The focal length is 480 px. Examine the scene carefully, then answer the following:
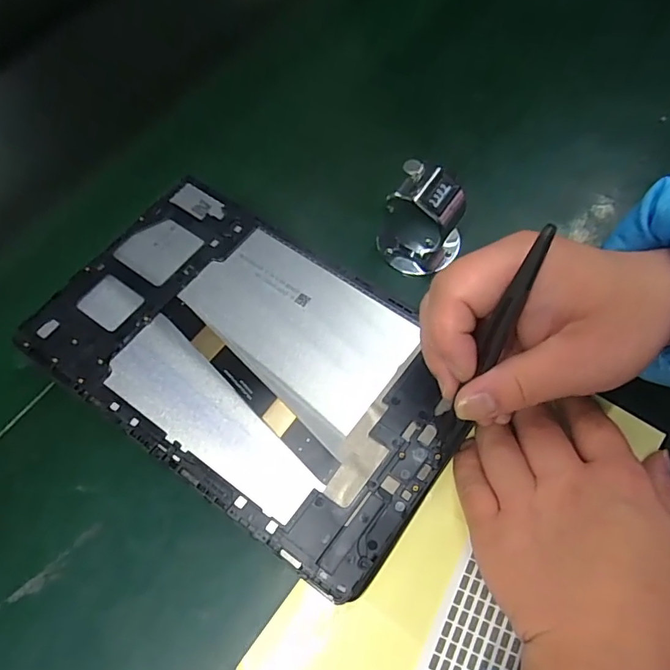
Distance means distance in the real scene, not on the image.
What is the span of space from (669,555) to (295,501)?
0.547ft

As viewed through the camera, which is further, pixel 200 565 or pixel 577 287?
pixel 200 565

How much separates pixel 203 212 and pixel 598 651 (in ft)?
1.02

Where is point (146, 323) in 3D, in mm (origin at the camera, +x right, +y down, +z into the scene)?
(-109, -3, 287)

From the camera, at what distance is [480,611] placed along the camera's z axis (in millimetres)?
221

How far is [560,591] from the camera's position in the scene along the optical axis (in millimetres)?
185

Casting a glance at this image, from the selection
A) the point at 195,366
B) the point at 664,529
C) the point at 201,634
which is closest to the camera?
the point at 664,529

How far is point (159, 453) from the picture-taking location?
0.25m

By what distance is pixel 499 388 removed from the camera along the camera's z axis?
200 mm

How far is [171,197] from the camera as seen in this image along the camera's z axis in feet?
1.09

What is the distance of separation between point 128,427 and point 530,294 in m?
0.21

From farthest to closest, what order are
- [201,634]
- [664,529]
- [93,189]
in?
[93,189]
[201,634]
[664,529]

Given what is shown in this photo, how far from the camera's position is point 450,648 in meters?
0.21

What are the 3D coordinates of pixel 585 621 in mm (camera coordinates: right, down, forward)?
(100, 115, 172)

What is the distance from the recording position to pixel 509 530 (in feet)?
0.70

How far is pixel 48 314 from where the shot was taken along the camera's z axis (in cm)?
29.3

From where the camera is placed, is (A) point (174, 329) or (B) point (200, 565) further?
(A) point (174, 329)

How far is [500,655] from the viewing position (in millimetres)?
210

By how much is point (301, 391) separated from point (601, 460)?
0.500 feet

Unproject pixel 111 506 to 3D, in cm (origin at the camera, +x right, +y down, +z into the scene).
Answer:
(-12.4, 9.7, 25.9)

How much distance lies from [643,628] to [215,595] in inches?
7.66

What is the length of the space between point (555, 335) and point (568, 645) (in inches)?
4.95
